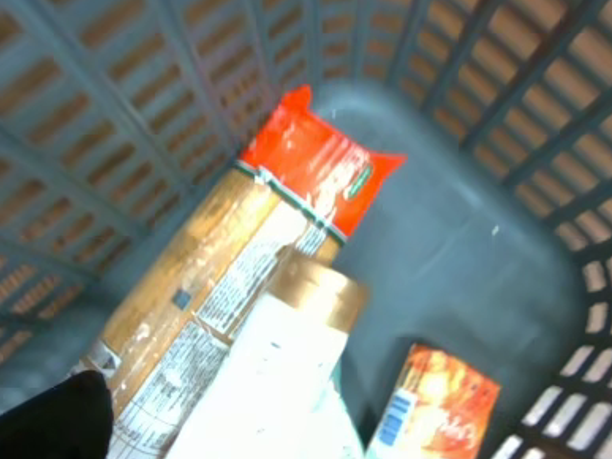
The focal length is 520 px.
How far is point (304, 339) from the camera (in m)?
0.242
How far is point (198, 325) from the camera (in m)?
0.262
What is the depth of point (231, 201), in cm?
28.1
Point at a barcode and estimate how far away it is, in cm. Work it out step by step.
Position in the image: (397, 412)
Edges: (384, 442), (403, 397)
Apparent size = sqrt((403 - 384)^2 + (442 - 397)^2) = 49 px
Real size ≈ 2.5 cm
Depth = focal length * real size / apparent size = 520 * 2.5 / 49 = 26.5 cm
